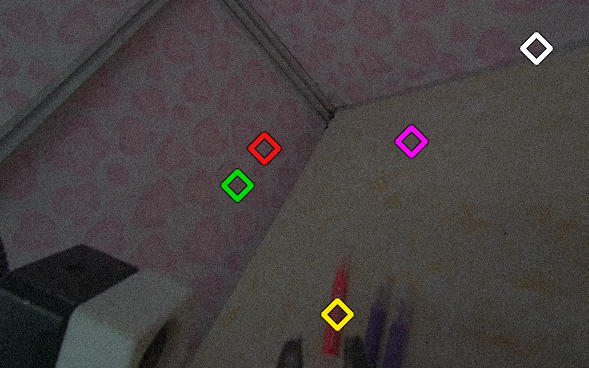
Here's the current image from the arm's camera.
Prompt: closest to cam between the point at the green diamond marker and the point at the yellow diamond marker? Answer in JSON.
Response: {"result": "point at the yellow diamond marker"}

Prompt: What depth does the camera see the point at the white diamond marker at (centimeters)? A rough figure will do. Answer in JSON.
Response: {"result_cm": 48}

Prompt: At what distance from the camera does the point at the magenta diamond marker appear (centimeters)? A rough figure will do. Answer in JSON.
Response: {"result_cm": 54}

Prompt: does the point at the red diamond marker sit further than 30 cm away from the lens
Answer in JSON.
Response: {"result": true}

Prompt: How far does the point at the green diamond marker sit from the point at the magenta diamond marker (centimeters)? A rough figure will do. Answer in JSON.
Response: {"result_cm": 37}

